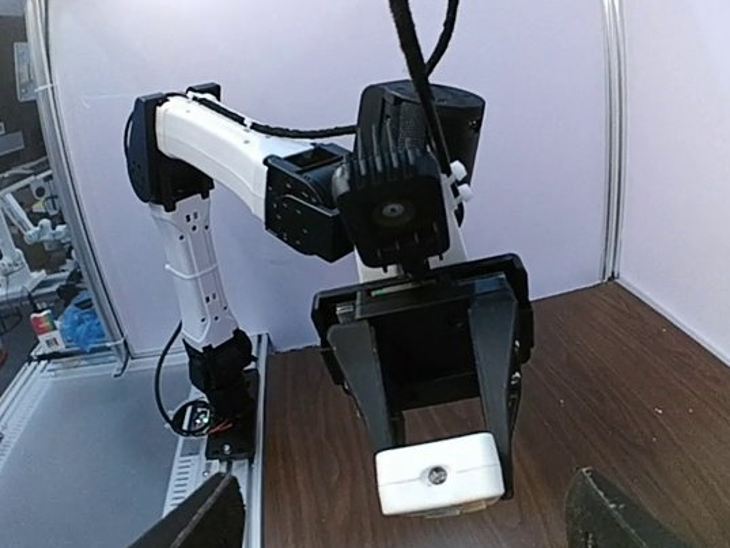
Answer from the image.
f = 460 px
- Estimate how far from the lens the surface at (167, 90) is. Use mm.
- 659 millimetres
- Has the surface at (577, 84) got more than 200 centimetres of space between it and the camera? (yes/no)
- No
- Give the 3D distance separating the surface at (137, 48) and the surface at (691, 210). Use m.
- 0.966 metres
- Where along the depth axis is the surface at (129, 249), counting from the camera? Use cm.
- 75.2 centimetres
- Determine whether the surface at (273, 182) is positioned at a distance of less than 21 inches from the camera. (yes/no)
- Yes
